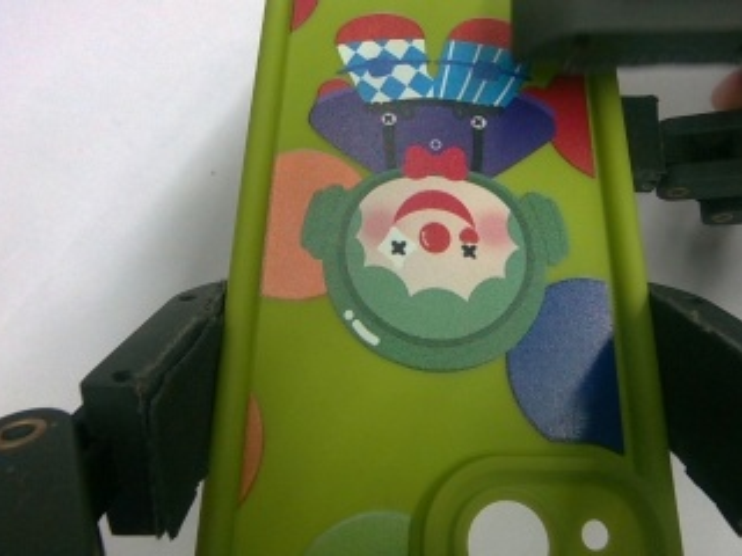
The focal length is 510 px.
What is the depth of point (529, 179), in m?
0.09
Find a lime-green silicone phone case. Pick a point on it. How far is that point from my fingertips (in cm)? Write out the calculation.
Where the fingertips would meet: pixel (430, 311), depth ≈ 11.4 cm
Lime-green silicone phone case: pixel (439, 397), depth ≈ 7.6 cm
Forward = object depth − fingertip depth = 7.6 − 11.4 = -3.8 cm
Right of the fingertips ≈ -0.2 cm
Down from the fingertips ≈ 1.1 cm
Distance = √(forward² + right² + down²) = √((-3.8)² + (-0.2)² + 1.1²) = 4.0 cm
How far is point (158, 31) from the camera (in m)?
0.20
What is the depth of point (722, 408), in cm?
6.7
